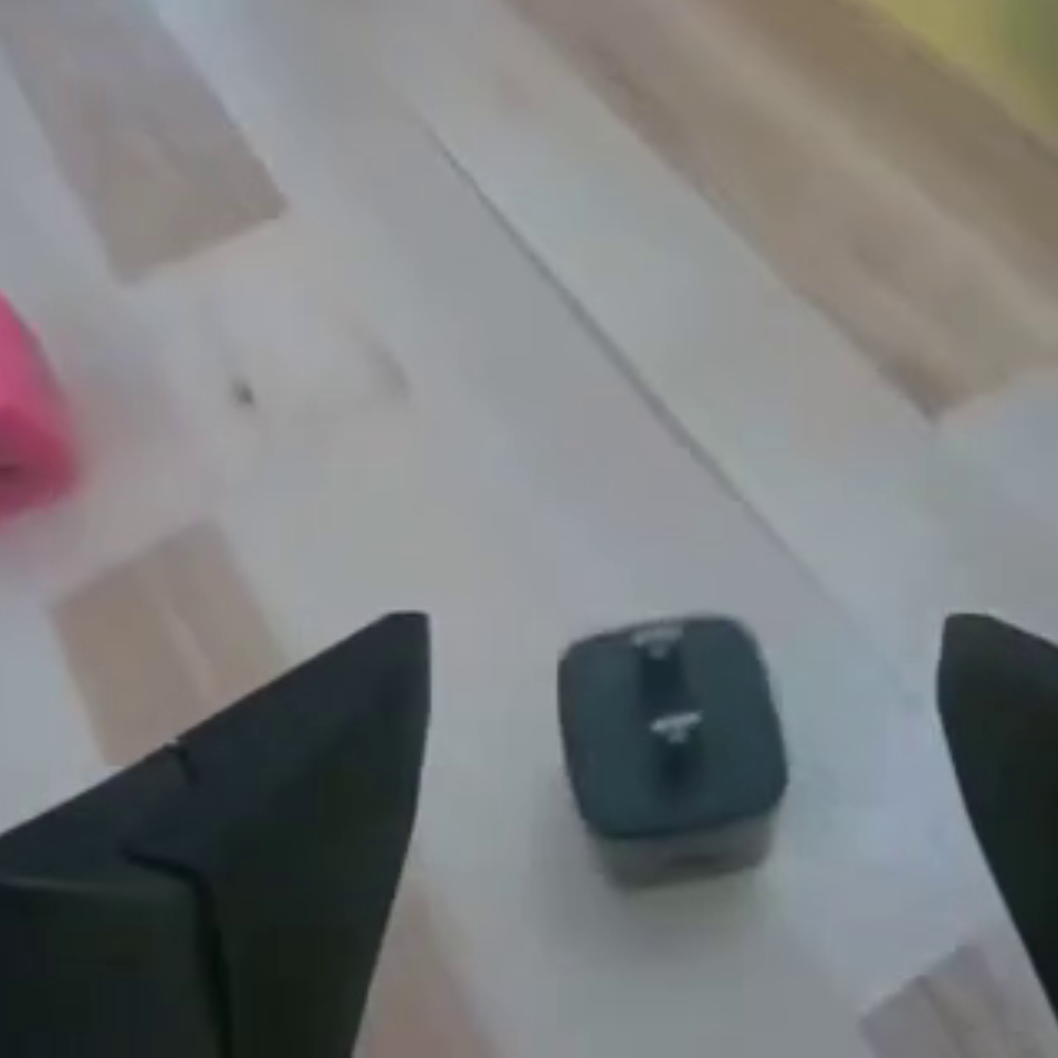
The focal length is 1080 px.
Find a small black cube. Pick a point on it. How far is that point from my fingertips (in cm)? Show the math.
Where the fingertips would meet: pixel (690, 651), depth ≈ 10.9 cm
Small black cube: pixel (668, 704), depth ≈ 15.9 cm
Forward = object depth - fingertip depth = 15.9 - 10.9 = 5.0 cm
Right of the fingertips ≈ 0.2 cm
Down from the fingertips ≈ 1.6 cm
Total distance = sqrt(forward^2 + right^2 + down^2) = sqrt(5.0^2 + 0.2^2 + 1.6^2) = 5.3 cm
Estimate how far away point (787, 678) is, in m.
0.203
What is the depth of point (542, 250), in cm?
26.6
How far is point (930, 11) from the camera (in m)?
0.301
